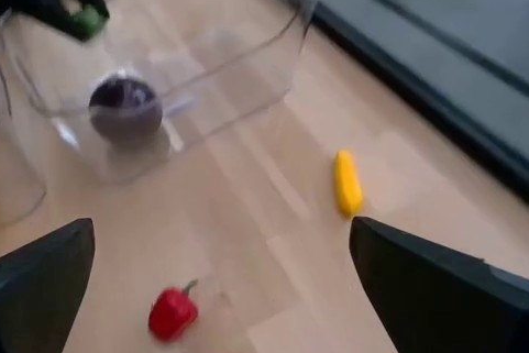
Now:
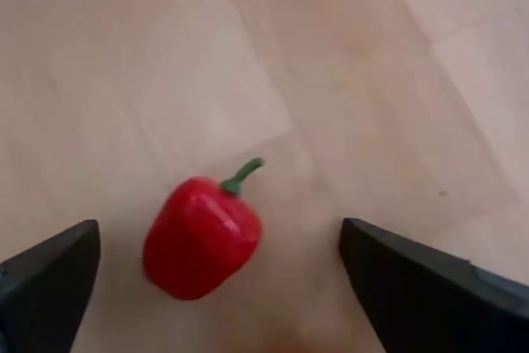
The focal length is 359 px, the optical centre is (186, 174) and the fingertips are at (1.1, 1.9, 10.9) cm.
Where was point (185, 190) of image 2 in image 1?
[166, 292]
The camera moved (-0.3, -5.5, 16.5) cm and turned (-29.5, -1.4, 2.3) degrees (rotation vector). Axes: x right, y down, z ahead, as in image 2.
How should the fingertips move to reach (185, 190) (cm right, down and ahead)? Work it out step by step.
Match in image 1: (166, 292)
Lens distortion: small
Without the rotation = (166, 292) rotated by (29.5, 1.4, -2.3) degrees = (176, 103)
Parallax in y = 103 − 190 = -87 px
Pixels from centre = 103 − 174 = -71 px
Depth = (focal length × move down − pixels from centre × move ahead) ÷ parallax = (359 × (-5.5) − (-71) × 16.5) ÷ (-87) = (-1974.5 − (-1171.5)) ÷ (-87) = -803 ÷ (-87) = 9.2 cm
Right of the camera = (x − centre x) × depth ÷ focal length = (185 − 186) × 9.2 ÷ 359 = 0.0 cm
Down from the camera = (y − centre y) × depth ÷ focal length = (190 − 174) × 9.2 ÷ 359 = 0.4 cm
Offset = (right, down, depth) − fingertips = (0.0, 0.4, 9.2) − (1.1, 1.9, 10.9) = (-1.1, -1.5, -1.7) cm
Between the fingers? no
